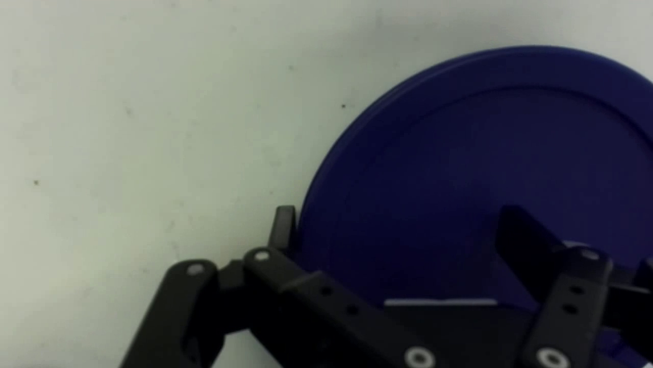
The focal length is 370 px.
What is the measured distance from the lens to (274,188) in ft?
0.541

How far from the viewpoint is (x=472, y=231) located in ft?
0.540

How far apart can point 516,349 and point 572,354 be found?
0.044 feet

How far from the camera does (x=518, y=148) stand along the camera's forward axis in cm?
15.5

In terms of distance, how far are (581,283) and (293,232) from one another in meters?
0.093

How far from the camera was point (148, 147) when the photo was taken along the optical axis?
15.8 centimetres

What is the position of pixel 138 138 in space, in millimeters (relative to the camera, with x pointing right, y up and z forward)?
(-80, 19, 156)

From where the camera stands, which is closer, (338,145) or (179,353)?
(179,353)

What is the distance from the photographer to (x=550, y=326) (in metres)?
0.078

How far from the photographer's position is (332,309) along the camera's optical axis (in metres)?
0.085

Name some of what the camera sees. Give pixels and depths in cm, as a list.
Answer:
- round dark blue lid [490, 143]: 15.4 cm

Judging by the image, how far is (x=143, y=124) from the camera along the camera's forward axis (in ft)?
0.509

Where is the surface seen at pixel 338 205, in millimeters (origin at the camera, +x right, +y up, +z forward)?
(4, -9, 157)

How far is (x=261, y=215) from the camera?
16.8 centimetres

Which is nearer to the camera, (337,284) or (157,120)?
(337,284)

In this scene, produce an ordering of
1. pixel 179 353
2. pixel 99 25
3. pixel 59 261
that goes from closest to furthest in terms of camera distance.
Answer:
pixel 179 353 → pixel 99 25 → pixel 59 261

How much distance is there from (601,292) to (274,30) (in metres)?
0.136

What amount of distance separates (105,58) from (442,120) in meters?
0.136
